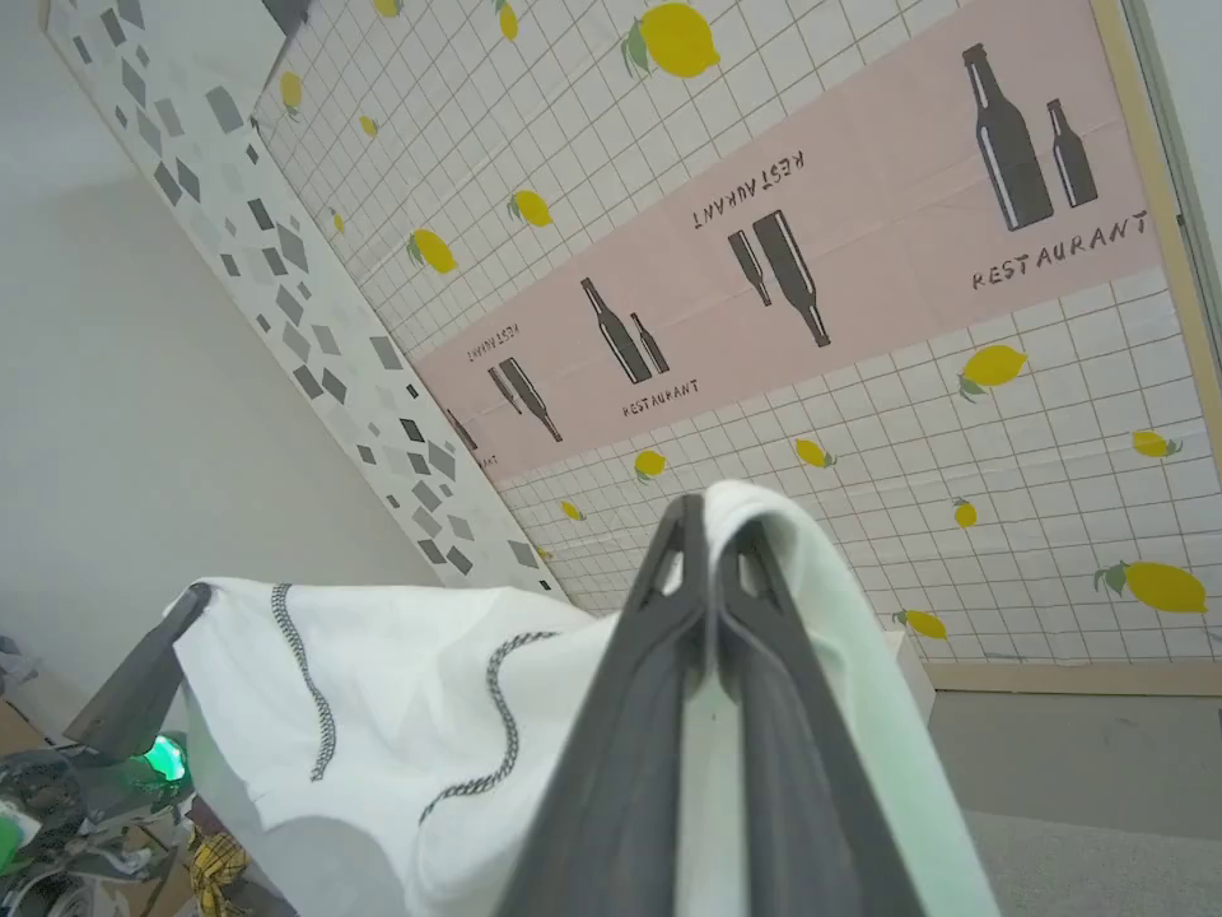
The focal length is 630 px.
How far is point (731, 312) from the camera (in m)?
0.893
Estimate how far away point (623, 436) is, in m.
1.124
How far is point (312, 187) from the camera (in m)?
1.191
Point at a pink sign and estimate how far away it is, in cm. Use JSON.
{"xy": [929, 205], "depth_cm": 70.3}
